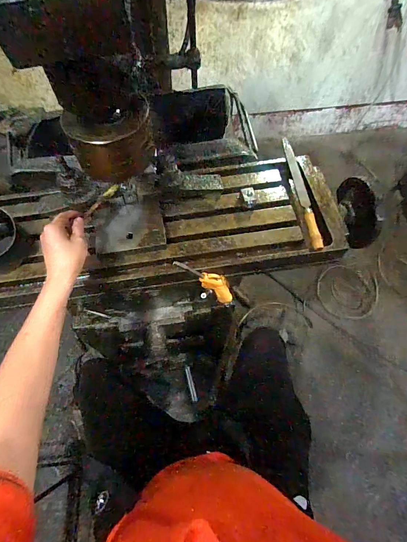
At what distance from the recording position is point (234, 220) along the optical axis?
1.863ft

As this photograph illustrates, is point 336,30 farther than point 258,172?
Yes

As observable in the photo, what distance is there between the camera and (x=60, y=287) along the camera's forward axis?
0.40 m

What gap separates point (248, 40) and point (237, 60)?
0.302 ft

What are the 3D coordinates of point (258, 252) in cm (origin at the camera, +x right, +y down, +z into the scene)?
(9.8, -3.3, 54.1)

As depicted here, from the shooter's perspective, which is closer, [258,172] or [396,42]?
[258,172]

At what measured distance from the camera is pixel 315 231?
1.781ft

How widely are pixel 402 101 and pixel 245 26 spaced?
110.8 cm

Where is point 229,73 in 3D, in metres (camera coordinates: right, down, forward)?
(0.127, -1.013, 1.504)

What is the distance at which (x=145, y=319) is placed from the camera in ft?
2.13

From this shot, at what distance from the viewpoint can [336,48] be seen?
150.0 cm

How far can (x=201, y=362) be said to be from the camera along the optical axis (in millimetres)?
677

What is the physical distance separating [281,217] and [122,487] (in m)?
0.60

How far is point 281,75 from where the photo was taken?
159.0cm

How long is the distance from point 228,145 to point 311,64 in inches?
52.36

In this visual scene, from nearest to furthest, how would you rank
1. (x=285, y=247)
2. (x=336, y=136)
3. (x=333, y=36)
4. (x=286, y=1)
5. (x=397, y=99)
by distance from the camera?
1. (x=285, y=247)
2. (x=286, y=1)
3. (x=333, y=36)
4. (x=397, y=99)
5. (x=336, y=136)

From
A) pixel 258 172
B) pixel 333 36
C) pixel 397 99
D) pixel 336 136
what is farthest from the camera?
pixel 336 136

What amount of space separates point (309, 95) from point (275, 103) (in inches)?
7.75

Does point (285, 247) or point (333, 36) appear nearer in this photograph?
point (285, 247)

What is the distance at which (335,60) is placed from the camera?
5.090 ft

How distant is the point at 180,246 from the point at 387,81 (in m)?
1.84

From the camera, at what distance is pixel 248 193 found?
0.57m

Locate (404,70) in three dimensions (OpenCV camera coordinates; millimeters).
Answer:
(1054, -1061, 1612)
